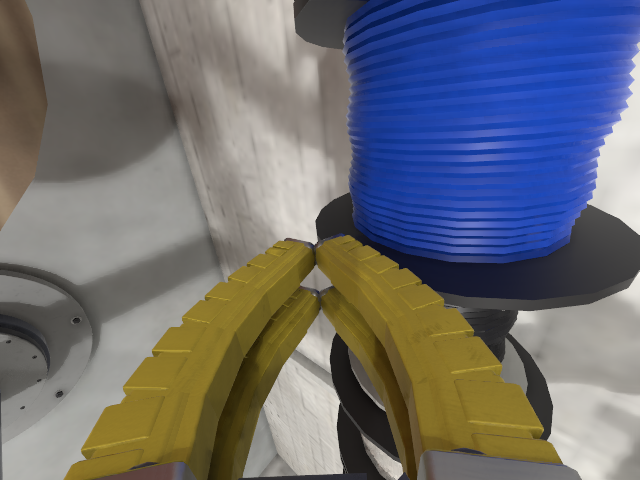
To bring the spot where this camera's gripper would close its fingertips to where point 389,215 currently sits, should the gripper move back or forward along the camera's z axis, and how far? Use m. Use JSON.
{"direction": "forward", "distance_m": 0.042}

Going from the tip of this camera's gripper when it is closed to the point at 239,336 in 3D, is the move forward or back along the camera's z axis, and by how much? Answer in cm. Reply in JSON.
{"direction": "back", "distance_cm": 6.0}

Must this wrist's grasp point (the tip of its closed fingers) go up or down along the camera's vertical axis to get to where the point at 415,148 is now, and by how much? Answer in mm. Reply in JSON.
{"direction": "up", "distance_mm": 74}

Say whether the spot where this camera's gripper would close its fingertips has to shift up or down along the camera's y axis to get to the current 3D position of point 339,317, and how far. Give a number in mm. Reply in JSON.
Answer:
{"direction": "down", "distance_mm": 18}

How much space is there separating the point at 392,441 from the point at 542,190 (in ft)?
0.837

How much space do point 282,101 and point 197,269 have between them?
2.739 ft

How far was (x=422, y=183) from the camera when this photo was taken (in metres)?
0.164

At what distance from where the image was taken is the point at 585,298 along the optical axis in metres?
0.139

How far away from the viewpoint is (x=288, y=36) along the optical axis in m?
0.510

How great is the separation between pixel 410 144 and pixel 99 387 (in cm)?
131.4

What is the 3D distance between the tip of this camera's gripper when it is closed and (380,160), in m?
0.093

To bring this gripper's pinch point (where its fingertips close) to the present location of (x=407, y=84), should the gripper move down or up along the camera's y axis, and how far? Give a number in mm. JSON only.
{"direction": "up", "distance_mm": 107}

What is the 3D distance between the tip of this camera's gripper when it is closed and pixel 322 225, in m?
0.108

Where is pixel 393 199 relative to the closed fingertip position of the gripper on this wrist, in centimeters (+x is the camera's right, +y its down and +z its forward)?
(5.1, -4.7, 3.3)

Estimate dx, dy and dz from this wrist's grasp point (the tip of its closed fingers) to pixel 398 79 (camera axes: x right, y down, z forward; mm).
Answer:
(46, -111, 5)

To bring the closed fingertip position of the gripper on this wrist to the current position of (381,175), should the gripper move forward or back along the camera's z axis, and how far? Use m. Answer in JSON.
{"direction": "forward", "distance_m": 0.038}

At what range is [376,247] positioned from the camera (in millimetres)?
202

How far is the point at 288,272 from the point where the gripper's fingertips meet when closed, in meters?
0.036

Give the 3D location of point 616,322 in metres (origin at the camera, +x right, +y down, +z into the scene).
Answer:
(0.403, 0.112, 0.357)

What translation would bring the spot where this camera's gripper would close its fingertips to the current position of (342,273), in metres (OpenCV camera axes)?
(0.010, -0.005, -0.038)
